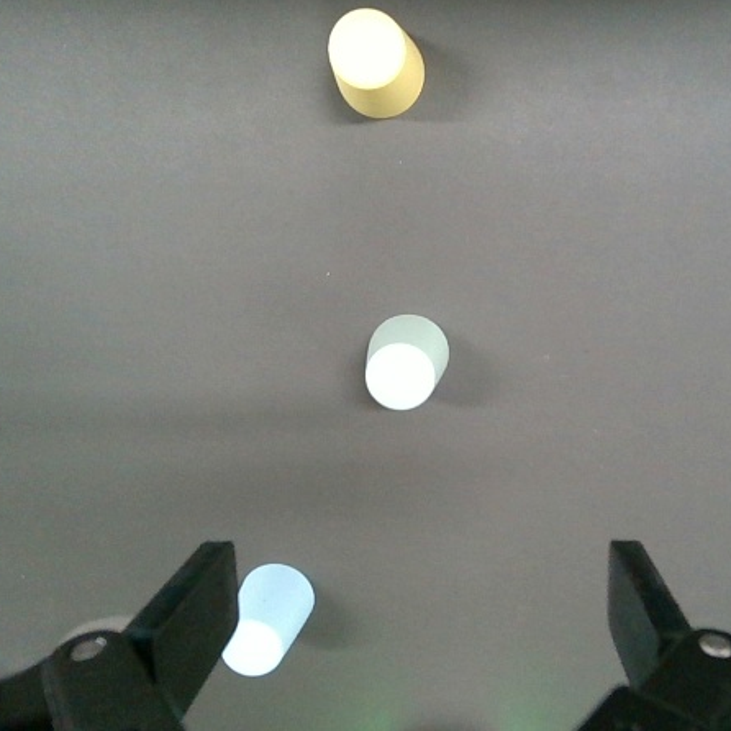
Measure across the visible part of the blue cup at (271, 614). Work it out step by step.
True span ~ 10.4 cm
Edge pixels: (254, 677), (285, 565)
Span in the image = sqrt((285 - 254)**2 + (677 - 565)**2) = 116 px
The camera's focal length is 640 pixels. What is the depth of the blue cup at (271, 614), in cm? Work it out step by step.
Distance from the camera = focal length * true span / span in the image = 640 * 10.4 / 116 = 57.4 cm
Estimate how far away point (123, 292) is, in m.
0.586
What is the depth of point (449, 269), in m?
0.577
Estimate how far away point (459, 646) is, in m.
0.656
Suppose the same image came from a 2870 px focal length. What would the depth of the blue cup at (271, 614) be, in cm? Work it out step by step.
Distance from the camera = focal length * true span / span in the image = 2870 * 10.4 / 116 = 257.3 cm
